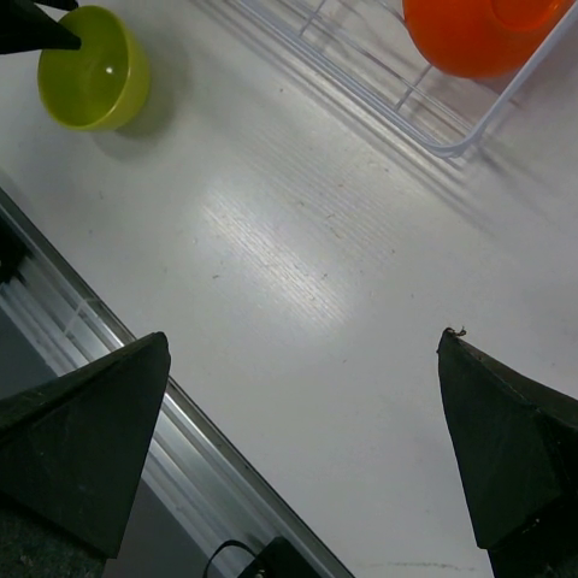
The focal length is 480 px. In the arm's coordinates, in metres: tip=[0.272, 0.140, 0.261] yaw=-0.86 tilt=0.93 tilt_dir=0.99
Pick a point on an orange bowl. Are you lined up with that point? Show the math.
Orange bowl: pixel (472, 39)
Going straight down, the gripper lands at: (422, 310)
Gap right in the image ≈ 0.044 m
Gap up in the image ≈ 0.168 m
Image right, in the arm's axes = (cos(yaw), sin(yaw)) = (cos(-0.86), sin(-0.86)) = (0.652, -0.758)
Image up, in the arm's axes = (-sin(yaw), cos(yaw)) = (0.758, 0.652)
Move = gap right * image right + gap up * image up = 0.044 * (0.652, -0.758) + 0.168 * (0.758, 0.652) = (0.156, 0.076) m
New position = tip + move = (0.272, 0.140) + (0.156, 0.076) = (0.428, 0.216) m
Distance to move = sqrt(0.156^2 + 0.076^2) = 0.174 m
Lined up (within 0.02 m)? 0.174 >= 0.02, so no
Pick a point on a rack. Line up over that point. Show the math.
Rack: pixel (354, 41)
Going straight down, the gripper lands at: (422, 310)
Gap right in the image ≈ -0.055 m
Gap up in the image ≈ 0.226 m
Image right, in the arm's axes = (cos(yaw), sin(yaw)) = (cos(-0.86), sin(-0.86)) = (0.652, -0.758)
Image up, in the arm's axes = (-sin(yaw), cos(yaw)) = (0.758, 0.652)
Move = gap right * image right + gap up * image up = -0.055 * (0.652, -0.758) + 0.226 * (0.758, 0.652) = (0.135, 0.189) m
New position = tip + move = (0.272, 0.140) + (0.135, 0.189) = (0.407, 0.329) m
Distance to move = sqrt(0.135^2 + 0.189^2) = 0.232 m
Lined up to begin with (within 0.02 m)? 0.232 >= 0.02, so no
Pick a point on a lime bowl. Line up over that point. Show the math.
Lime bowl: pixel (93, 87)
Going straight down, the gripper lands at: (422, 310)
Gap right in the image ≈ -0.321 m
Gap up in the image ≈ 0.221 m
Image right, in the arm's axes = (cos(yaw), sin(yaw)) = (cos(-0.86), sin(-0.86)) = (0.652, -0.758)
Image up, in the arm's axes = (-sin(yaw), cos(yaw)) = (0.758, 0.652)
Move = gap right * image right + gap up * image up = -0.321 * (0.652, -0.758) + 0.221 * (0.758, 0.652) = (-0.042, 0.387) m
New position = tip + move = (0.272, 0.140) + (-0.042, 0.387) = (0.230, 0.527) m
Distance to move = sqrt((-0.042)^2 + 0.387^2) = 0.389 m
Lined up to begin with (within 0.02 m)? 0.389 >= 0.02, so no
